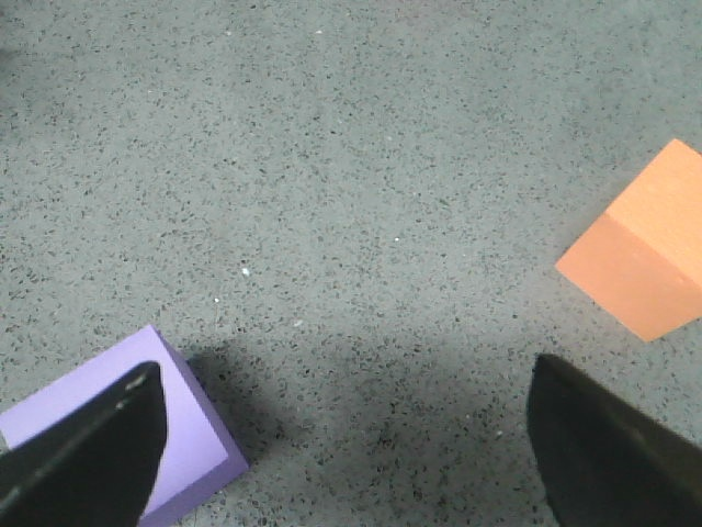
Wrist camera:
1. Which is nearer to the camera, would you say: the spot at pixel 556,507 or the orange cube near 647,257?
the spot at pixel 556,507
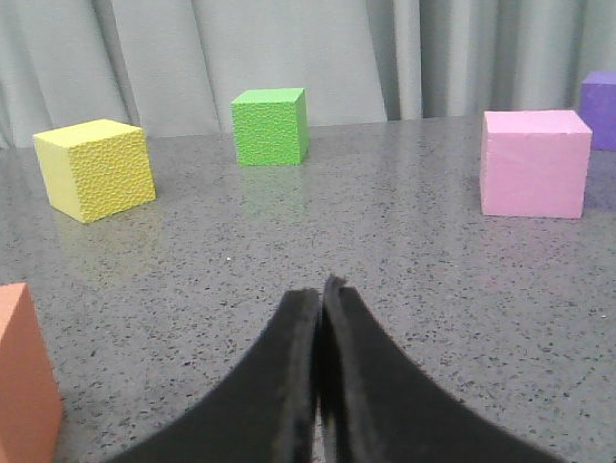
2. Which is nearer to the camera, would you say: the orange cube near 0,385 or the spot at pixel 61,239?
the orange cube near 0,385
